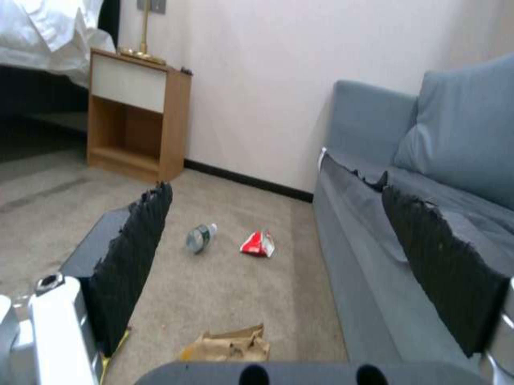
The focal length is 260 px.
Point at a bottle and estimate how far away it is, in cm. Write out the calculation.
Pixel: (198, 237)
Opposite edges: (193, 228), (208, 243)
Size in pixels = √((208 − 193)² + (243 − 228)²) = 21 px
Physical size ≈ 6.7 cm
Depth = focal length × physical size / size in pixels = 260 × 6.7 / 21 = 83.0 cm
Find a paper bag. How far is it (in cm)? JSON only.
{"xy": [227, 346], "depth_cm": 51.0}
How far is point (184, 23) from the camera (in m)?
1.568
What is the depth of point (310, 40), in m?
1.511
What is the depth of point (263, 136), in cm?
161.7
